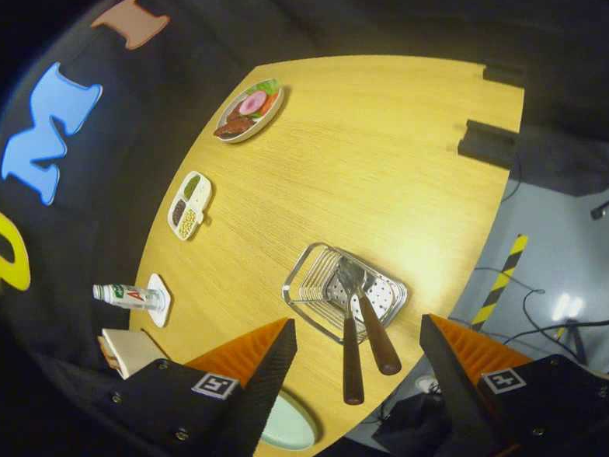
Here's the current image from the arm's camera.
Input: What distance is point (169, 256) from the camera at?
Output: About 598 mm
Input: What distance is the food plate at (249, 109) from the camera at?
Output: About 542 mm
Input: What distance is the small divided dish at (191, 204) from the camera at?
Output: About 569 mm
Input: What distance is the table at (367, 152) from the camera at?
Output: About 351 mm
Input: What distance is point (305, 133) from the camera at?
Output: About 441 mm
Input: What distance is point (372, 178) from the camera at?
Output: About 333 mm
